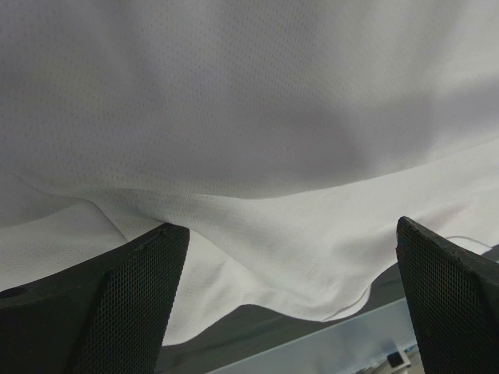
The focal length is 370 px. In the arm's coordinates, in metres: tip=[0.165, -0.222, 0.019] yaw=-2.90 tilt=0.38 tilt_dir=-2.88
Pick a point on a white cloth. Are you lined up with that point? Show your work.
White cloth: pixel (273, 108)
Spot straight below the gripper: (277, 193)
Offset right in the picture ≈ 0.000 m
Offset up in the picture ≈ 0.046 m
Picture right, in the arm's axes = (cos(yaw), sin(yaw)) = (cos(-2.90), sin(-2.90)) = (-0.971, -0.239)
Picture up, in the arm's axes = (-sin(yaw), cos(yaw)) = (0.239, -0.971)
Move = offset right × picture right + offset up × picture up = 0.000 × (-0.971, -0.239) + 0.046 × (0.239, -0.971) = (0.011, -0.045) m
Goal = tip + move = (0.165, -0.222) + (0.011, -0.045) = (0.176, -0.267) m
Length of the move = √(0.011² + (-0.045)²) = 0.046 m
Lined up (within 0.02 m)? 0.046 ≥ 0.02, so no
